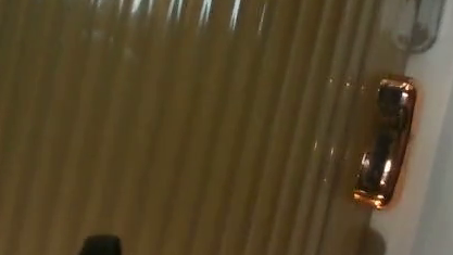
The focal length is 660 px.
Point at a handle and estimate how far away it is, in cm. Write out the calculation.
Location: (385, 141)
Opposite edges: (371, 205), (402, 76)
Size in the image = √((402 − 371)² + (205 − 76)²) = 133 px
Actual size ≈ 4.4 cm
Distance = focal length × actual size / size in the image = 660 × 4.4 / 133 = 21.8 cm
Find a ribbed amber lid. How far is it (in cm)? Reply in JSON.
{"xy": [146, 92], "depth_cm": 22.5}
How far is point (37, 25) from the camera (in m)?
0.225
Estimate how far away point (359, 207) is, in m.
0.227
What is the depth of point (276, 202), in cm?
22.7
